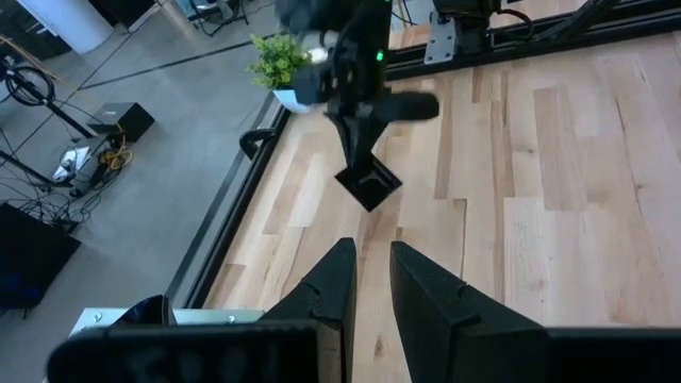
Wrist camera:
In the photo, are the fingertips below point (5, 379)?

no

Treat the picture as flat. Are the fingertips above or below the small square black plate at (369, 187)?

below

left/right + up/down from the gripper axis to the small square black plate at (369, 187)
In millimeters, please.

right by 22, down by 89

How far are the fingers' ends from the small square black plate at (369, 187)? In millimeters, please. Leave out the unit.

339

